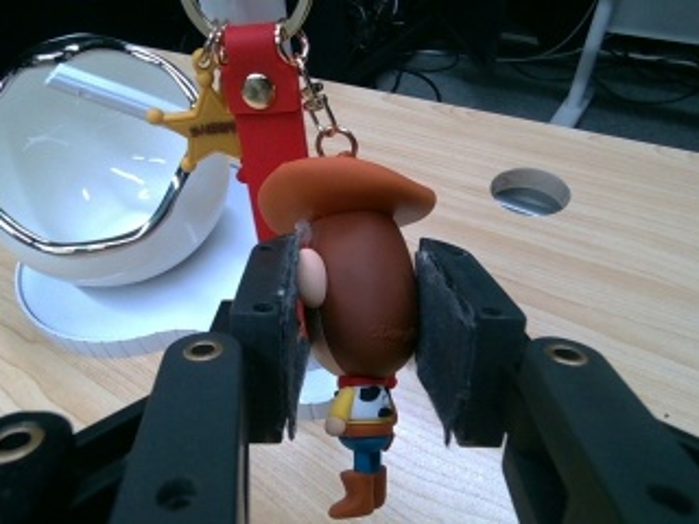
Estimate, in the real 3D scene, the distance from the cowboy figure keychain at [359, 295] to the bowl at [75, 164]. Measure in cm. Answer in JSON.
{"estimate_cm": 25.7}
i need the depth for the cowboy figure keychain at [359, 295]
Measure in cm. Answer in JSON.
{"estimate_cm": 9.5}
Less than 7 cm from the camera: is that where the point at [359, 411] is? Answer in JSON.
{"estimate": false}
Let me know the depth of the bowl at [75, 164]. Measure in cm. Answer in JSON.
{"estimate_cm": 27.7}
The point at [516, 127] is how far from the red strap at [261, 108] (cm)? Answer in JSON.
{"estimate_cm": 26.8}
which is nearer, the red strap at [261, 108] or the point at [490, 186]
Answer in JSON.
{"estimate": "red strap at [261, 108]"}
